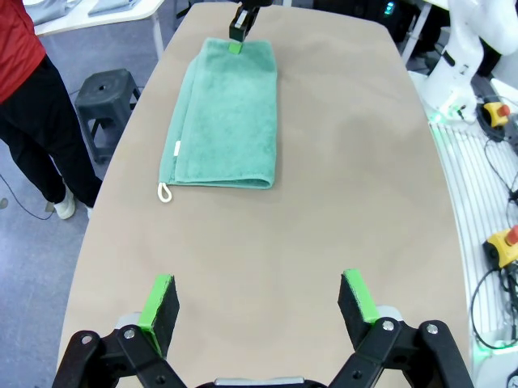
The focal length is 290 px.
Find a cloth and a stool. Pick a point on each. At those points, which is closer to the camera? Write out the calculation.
Cloth: pixel (222, 135), depth: about 48.5 cm
Stool: pixel (103, 101), depth: about 115.7 cm
Comparison: 48.5 < 115.7
Answer: cloth
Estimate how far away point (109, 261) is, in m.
0.37
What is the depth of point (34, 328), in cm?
104.1
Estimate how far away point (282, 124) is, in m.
0.51
